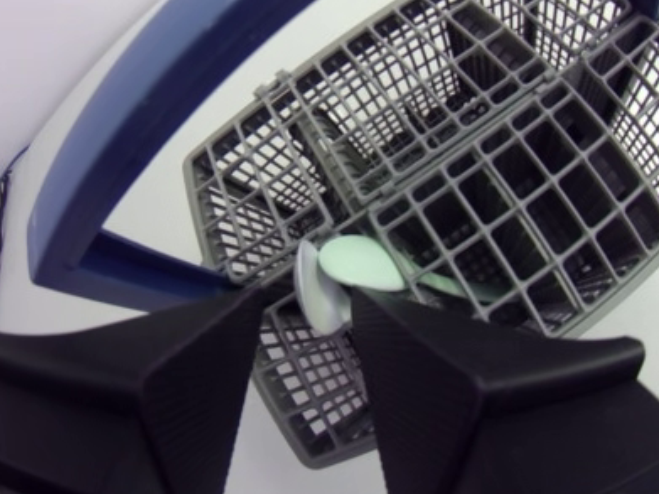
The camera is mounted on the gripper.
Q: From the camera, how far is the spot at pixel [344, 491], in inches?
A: 9.0
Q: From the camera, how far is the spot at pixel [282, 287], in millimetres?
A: 140
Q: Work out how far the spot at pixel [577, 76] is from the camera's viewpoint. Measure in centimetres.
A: 10.9
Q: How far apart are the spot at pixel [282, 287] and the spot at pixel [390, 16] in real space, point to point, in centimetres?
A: 12.1
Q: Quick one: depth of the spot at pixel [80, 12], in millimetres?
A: 392
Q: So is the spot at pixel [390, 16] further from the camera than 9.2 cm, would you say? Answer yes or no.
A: yes
